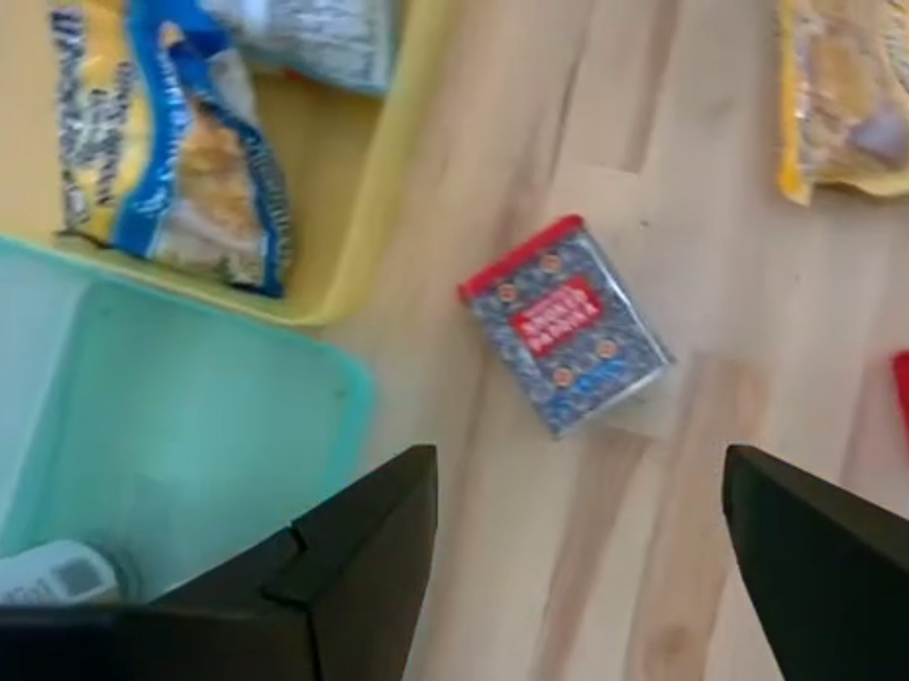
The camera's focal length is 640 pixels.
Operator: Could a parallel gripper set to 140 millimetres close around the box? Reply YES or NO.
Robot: YES
